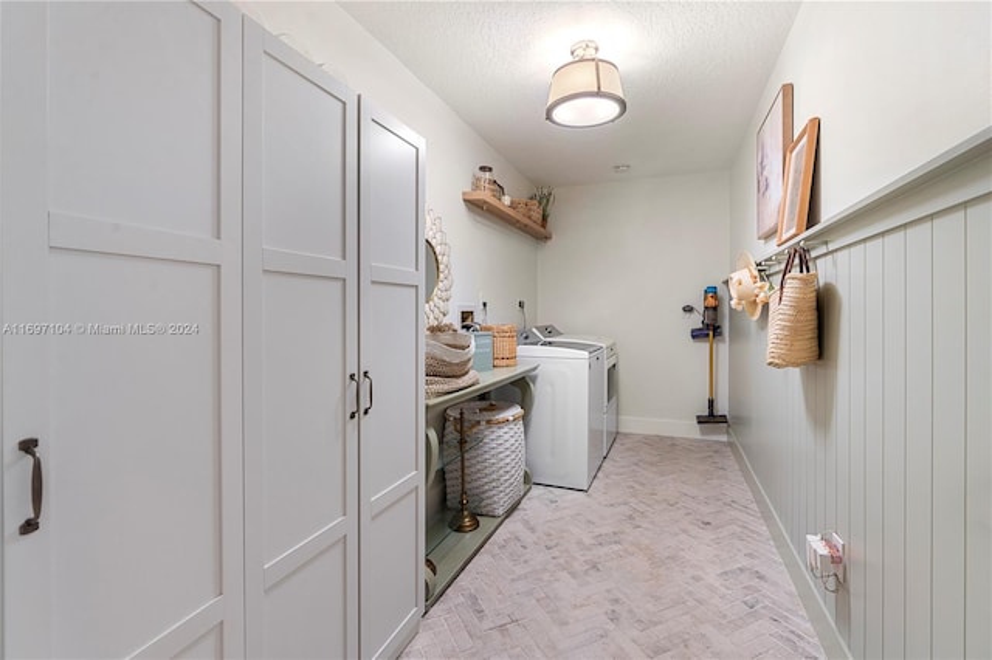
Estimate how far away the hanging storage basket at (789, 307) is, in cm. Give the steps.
Opposite edges: (793, 246), (792, 367)
Physical size ≈ 38.3 cm
Size in pixels = √((793 − 792)² + (367 − 246)²) = 121 px
Focal length ≈ 470 px
Distance = focal length × physical size / size in pixels = 470 × 38.3 / 121 = 148.8 cm
